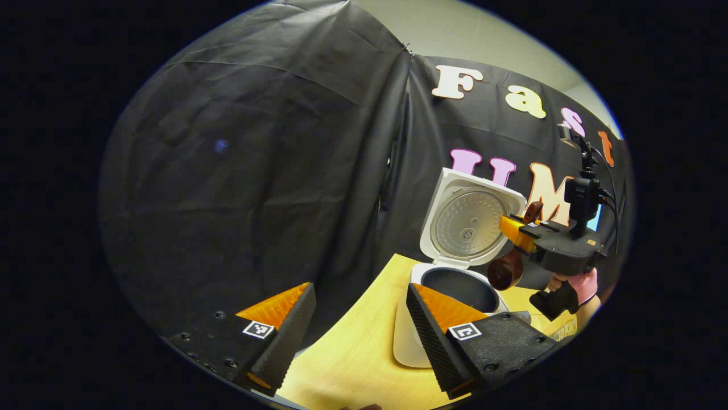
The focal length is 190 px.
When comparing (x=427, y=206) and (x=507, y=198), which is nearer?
(x=507, y=198)

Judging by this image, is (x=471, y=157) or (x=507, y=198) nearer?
(x=507, y=198)

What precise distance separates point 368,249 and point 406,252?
0.187 meters

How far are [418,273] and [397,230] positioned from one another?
481 mm

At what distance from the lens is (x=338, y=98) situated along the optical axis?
0.437 m

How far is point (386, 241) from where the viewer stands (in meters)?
0.861

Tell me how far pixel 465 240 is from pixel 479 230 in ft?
0.143

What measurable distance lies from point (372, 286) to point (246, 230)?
1.257 feet

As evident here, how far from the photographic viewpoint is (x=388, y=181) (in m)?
0.818

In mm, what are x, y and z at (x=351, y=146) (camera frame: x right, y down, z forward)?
(-36, -228, 557)

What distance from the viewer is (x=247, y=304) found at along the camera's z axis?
0.363 meters

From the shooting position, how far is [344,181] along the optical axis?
0.589 m

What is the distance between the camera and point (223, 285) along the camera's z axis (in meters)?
0.301

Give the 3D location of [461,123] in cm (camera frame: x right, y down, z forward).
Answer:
(46.2, -44.5, 67.0)

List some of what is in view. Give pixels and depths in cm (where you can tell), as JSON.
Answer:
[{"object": "wooden spoon", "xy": [506, 272]}, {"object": "rice cooker", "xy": [467, 286], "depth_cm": 35.8}]

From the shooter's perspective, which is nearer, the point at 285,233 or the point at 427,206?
the point at 285,233

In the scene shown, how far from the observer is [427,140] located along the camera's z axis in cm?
76.0

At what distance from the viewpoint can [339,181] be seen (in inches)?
22.27
